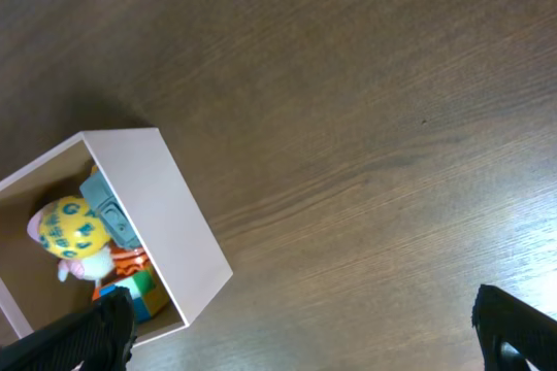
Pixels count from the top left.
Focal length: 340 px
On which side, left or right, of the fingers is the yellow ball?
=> left
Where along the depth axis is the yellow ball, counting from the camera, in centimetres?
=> 31.8
